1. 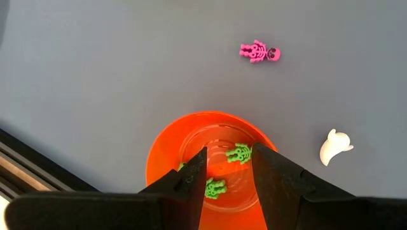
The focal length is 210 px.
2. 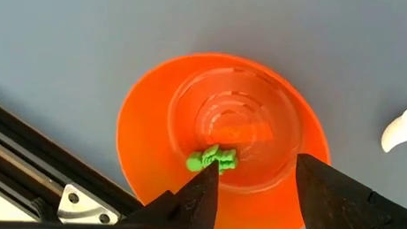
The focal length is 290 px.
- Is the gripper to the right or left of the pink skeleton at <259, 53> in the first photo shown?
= left
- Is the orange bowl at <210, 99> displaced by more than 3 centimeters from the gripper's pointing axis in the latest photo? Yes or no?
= No.
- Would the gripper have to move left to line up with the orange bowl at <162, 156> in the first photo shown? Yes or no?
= Yes.
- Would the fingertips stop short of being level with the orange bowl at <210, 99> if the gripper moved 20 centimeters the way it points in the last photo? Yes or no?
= No.
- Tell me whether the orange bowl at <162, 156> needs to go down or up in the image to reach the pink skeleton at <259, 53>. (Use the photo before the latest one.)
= up
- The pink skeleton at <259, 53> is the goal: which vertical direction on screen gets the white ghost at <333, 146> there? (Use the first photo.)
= up
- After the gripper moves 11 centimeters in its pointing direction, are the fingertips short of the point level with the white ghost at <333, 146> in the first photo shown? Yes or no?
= No.
